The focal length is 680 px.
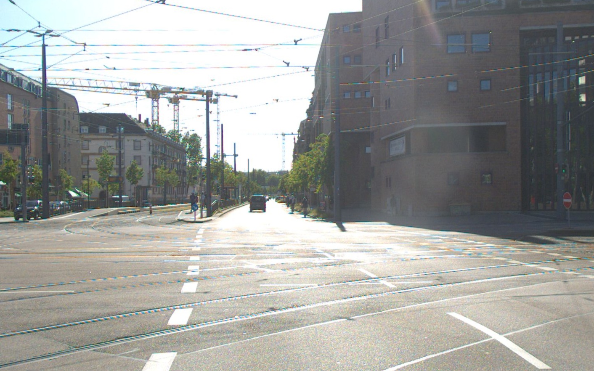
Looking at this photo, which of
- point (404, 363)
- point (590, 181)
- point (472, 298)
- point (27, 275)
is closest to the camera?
point (404, 363)

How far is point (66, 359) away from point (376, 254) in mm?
11681

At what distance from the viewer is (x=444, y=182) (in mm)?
50344

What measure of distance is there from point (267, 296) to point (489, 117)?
1647 inches

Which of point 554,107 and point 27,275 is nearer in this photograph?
point 27,275

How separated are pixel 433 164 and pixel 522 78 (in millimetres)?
9620

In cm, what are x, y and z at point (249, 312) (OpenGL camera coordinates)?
(-67, -170, -954)

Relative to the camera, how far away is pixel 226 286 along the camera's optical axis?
1236cm

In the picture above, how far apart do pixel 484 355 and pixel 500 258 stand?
10.2 meters

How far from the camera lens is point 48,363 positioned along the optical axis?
22.9 feet

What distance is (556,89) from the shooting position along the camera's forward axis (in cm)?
4132

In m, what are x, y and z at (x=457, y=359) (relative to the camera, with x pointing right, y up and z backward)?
(1.48, -1.53, -6.21)

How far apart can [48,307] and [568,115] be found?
37086 mm

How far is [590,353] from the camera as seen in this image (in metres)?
6.37

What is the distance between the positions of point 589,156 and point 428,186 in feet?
39.6

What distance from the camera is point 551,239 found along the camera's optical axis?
21926 millimetres

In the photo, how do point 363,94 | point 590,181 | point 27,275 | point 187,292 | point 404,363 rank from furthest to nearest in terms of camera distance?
1. point 363,94
2. point 590,181
3. point 27,275
4. point 187,292
5. point 404,363

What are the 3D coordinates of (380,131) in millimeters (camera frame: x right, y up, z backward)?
(8064, 5022, -65630)

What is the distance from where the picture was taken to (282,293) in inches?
443

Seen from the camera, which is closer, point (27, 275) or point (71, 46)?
point (27, 275)

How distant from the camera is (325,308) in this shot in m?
9.73

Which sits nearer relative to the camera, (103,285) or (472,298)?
(472,298)

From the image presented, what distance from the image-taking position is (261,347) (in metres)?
7.13
